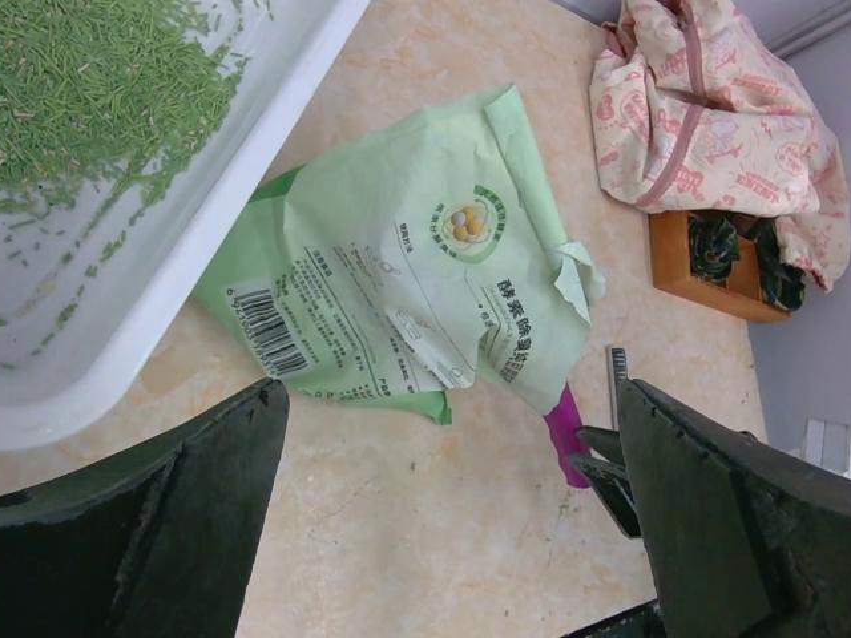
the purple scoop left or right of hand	right
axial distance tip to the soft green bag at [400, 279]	153 mm
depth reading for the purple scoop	449 mm
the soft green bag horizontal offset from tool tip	30 mm left
